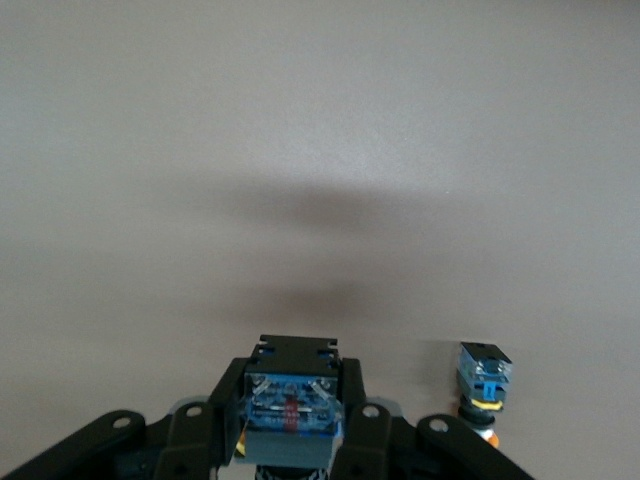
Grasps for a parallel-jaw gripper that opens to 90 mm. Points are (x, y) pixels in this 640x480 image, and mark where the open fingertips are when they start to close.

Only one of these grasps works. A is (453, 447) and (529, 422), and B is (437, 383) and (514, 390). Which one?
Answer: B

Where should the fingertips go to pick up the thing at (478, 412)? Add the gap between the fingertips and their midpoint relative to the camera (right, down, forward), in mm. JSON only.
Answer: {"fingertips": [[435, 379], [518, 384]], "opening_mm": 69, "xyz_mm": [130, 118, 323]}

